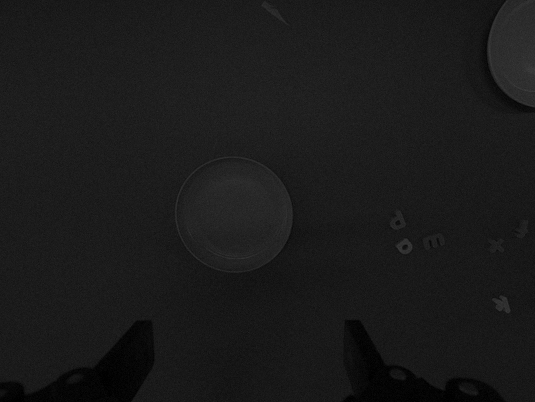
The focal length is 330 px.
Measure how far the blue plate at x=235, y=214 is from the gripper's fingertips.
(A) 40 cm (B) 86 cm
A
